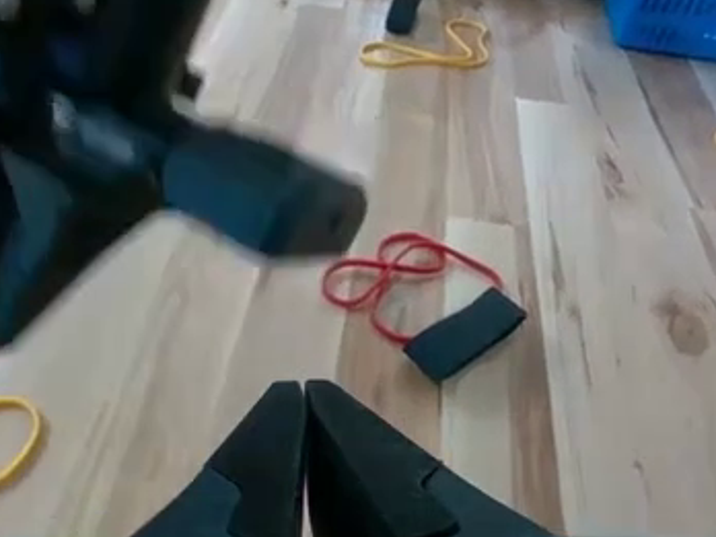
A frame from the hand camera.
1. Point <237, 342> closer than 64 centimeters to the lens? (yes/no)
yes
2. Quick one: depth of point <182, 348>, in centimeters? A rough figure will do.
28 centimeters
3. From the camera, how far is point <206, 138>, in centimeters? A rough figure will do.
15 centimeters
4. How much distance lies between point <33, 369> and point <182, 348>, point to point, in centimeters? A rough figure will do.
6 centimeters
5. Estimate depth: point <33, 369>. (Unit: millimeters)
256 millimeters
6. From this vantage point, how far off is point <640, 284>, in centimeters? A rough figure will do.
35 centimeters
